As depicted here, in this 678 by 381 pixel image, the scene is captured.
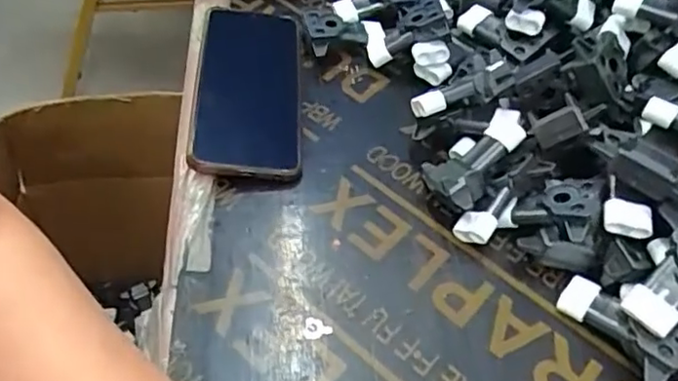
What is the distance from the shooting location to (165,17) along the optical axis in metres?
1.308

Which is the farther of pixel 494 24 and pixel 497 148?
pixel 494 24

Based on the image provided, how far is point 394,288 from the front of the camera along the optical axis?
0.380 m

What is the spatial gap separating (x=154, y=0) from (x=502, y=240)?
1018 mm

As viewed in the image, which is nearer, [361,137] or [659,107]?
[659,107]

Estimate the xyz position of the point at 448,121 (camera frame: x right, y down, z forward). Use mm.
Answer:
(74, -48, 430)

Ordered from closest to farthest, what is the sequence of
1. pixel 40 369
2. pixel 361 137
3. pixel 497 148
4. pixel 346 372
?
1. pixel 40 369
2. pixel 346 372
3. pixel 497 148
4. pixel 361 137

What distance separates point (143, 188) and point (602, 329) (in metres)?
0.623

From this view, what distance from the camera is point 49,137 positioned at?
27.90 inches

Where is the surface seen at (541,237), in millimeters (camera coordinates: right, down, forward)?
(121, 27, 382)

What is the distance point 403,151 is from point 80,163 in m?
0.492

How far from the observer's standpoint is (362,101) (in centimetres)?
47.9

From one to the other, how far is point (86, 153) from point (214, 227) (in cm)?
43.5

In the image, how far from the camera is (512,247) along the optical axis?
40.1cm

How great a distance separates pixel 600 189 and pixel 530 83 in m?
0.091

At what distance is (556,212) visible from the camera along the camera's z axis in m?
0.377

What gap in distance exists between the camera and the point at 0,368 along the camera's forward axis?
11.30 inches

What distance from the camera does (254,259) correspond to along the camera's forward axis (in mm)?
382

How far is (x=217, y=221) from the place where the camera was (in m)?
0.397

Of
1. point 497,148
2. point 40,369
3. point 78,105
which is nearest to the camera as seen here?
point 40,369

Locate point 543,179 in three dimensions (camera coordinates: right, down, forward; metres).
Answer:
(0.127, -0.007, 0.397)

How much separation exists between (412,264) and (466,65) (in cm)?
16.0
